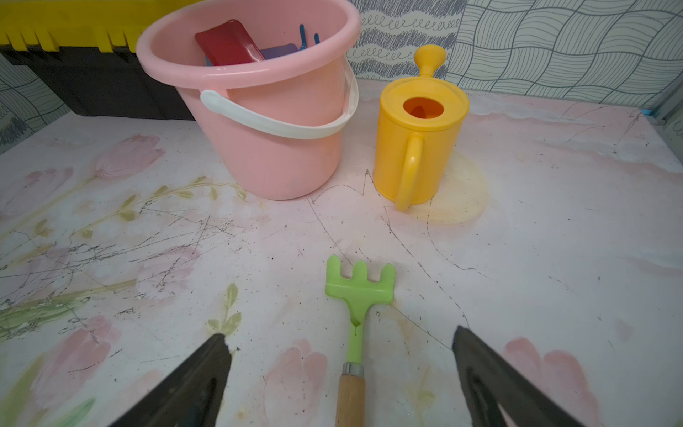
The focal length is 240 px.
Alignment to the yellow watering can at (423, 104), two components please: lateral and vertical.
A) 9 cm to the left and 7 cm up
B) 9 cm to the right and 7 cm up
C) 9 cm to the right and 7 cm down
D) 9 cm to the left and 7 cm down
B
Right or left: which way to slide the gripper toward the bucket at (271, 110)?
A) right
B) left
B
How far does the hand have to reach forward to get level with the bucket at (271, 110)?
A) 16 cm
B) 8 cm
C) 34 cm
A
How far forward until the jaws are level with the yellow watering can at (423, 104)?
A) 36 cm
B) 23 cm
B
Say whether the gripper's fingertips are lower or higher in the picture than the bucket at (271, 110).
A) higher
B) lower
B
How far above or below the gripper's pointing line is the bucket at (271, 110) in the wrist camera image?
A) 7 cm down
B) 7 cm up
B
